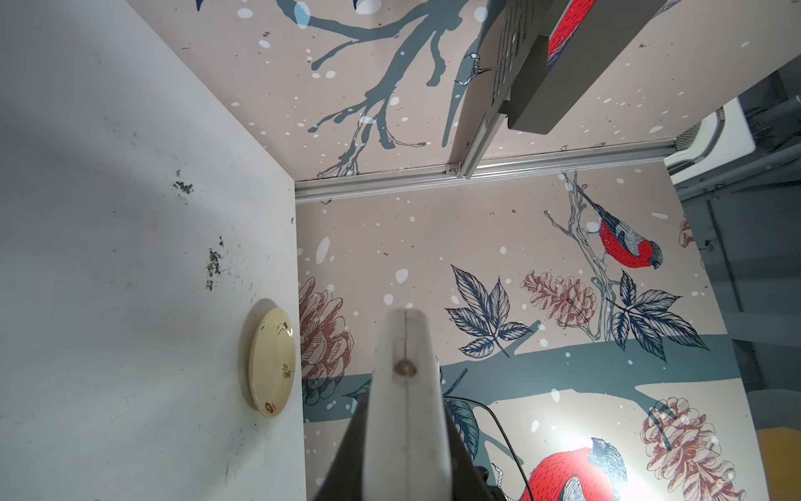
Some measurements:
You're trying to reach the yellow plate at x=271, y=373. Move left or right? From what I can see, left.
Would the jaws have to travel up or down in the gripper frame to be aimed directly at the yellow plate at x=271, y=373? It's down in the gripper's frame.
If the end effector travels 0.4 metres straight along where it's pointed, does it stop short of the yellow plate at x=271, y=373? nope
